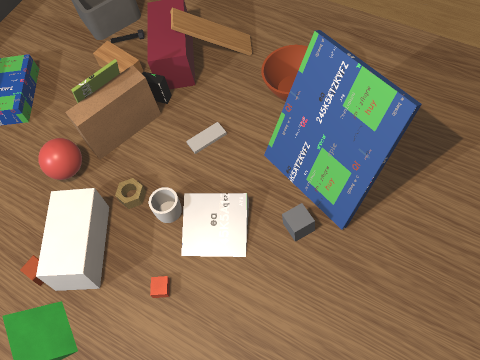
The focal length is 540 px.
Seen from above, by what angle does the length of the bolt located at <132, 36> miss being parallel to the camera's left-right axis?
about 9°
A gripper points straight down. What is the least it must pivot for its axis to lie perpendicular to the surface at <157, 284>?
about 0°
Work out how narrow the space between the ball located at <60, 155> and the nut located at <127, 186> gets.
about 7 cm
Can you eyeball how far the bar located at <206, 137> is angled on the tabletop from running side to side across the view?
about 34°
